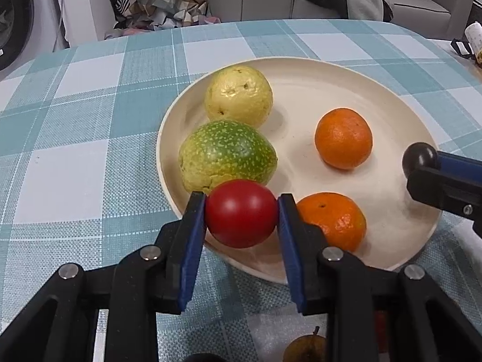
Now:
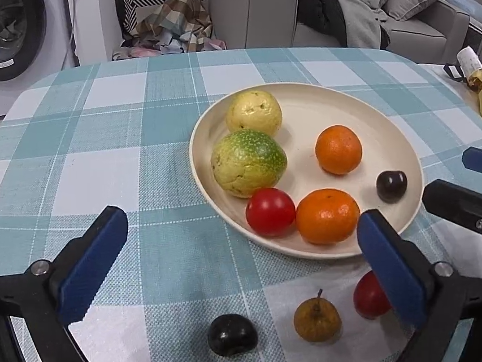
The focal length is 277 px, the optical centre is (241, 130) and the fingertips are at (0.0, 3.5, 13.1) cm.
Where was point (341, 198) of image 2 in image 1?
[340, 206]
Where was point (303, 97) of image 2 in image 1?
[300, 74]
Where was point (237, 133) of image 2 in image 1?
[213, 124]
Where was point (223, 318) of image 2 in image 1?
[195, 357]
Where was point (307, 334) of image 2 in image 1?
out of view
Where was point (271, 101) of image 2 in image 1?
[259, 80]
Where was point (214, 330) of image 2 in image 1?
out of view
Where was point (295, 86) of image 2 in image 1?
[290, 60]
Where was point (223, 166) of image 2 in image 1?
[190, 171]
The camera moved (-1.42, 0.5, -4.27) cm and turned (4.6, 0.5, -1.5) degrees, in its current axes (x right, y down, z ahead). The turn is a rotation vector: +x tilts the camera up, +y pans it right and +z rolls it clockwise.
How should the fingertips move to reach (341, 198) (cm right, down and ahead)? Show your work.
In image 1: (340, 206)
Lens distortion: small
Without the rotation = (340, 206) rotated by (-4.6, -0.5, 1.5) degrees = (337, 233)
Disparity in y = 233 - 198 = 35 px
Pixels from centre = 233 - 130 = 103 px
Depth = (focal length · move down - pixels from centre · move ahead) / disparity = (277 · 0.5 - 103 · (-4.27)) / 35 = (138.5 - (-439.81)) / 35 = 578.31 / 35 = 16.5 cm
Right of the camera ≈ 6.4 cm
Down from the camera ≈ 4.4 cm
From the fingertips = (right, down, depth) - fingertips = (6.4, 4.4, 16.5) - (0.0, 3.5, 13.1) = (6.4, 0.9, 3.4) cm
Between the fingers? no
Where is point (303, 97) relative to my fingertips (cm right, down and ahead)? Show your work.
In image 1: (300, 74)
Lens distortion: small
Without the rotation = (300, 74) rotated by (-4.6, -0.5, 1.5) degrees = (298, 98)
Disparity in x = 298 - 303 = -5 px, too small to triangulate
Estimated depth ≈ 29.0 cm
Right of the camera ≈ 6.7 cm
Down from the camera ≈ -3.5 cm
From the fingertips = (right, down, depth) - fingertips = (6.7, -3.5, 29.0) - (0.0, 3.5, 13.1) = (6.7, -7.0, 15.9) cm
Between the fingers? no
